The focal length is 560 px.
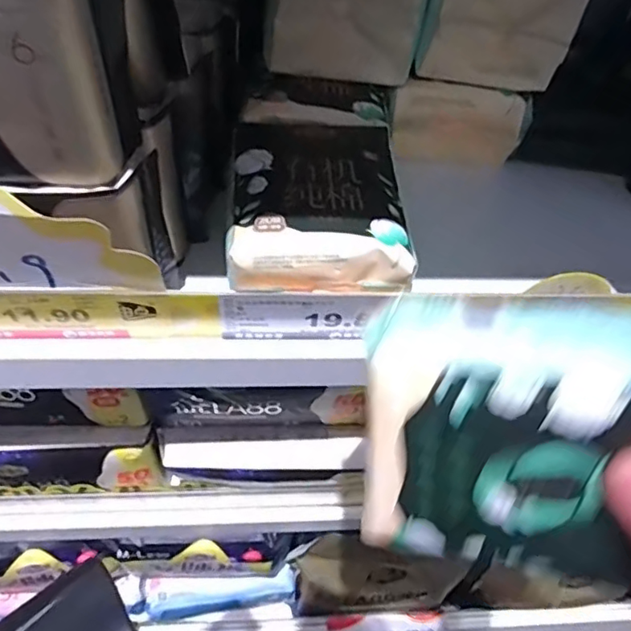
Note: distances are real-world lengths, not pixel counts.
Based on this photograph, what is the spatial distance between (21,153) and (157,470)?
309 mm

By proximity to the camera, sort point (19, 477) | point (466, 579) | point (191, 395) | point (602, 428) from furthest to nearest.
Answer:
point (466, 579), point (19, 477), point (191, 395), point (602, 428)

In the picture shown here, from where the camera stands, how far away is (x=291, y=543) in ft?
1.71

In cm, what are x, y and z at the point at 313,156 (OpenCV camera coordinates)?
(-0.1, -8.5, 30.0)

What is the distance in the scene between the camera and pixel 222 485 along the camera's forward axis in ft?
1.51

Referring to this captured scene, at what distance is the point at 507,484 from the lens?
0.610ft

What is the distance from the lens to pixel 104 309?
27.5cm

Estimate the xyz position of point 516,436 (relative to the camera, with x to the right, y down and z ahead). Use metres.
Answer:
(0.064, 0.039, 0.178)

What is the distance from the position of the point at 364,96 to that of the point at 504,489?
27.0cm

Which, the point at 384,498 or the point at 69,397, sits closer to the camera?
the point at 384,498

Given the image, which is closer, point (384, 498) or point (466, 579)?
point (384, 498)

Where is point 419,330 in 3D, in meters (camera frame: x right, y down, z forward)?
(0.034, 0.005, 0.186)

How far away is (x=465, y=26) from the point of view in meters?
0.34

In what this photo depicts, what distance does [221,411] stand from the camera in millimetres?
401

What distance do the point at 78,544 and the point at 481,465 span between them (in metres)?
0.45

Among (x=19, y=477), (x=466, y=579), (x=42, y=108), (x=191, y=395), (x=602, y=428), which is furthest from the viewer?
(x=466, y=579)

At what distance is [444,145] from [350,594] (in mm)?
458

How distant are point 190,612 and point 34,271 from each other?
51.0cm

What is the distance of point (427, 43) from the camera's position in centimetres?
35.3

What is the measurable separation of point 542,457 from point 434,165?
0.27 meters

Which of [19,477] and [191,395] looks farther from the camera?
[19,477]

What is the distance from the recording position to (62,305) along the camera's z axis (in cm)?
27.0

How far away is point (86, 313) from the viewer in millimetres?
277
